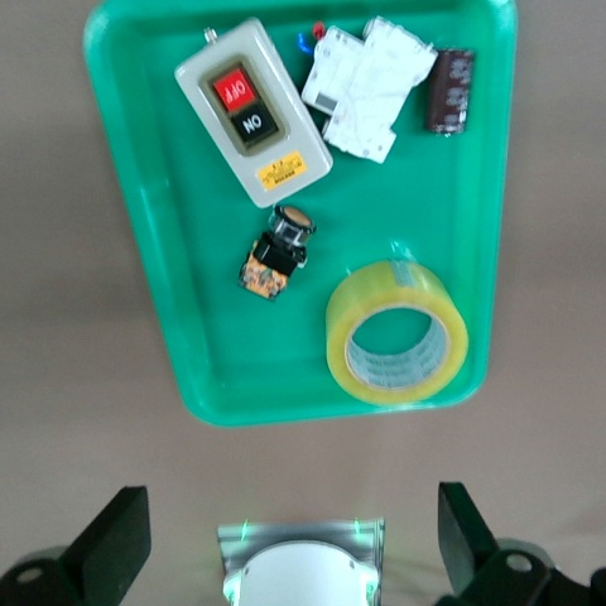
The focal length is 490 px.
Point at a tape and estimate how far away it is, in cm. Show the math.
Position in the image: (405, 378)
Edge pixels: (397, 261), (397, 403)
Size in the image = 403 − 261 = 142 px
Real size ≈ 11.8 cm
Depth = focal length × real size / size in the image = 490 × 11.8 / 142 = 40.7 cm
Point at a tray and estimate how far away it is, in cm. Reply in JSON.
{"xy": [249, 354], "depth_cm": 43.9}
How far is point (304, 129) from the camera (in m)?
0.30
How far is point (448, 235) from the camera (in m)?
0.39
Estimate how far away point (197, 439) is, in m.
0.49
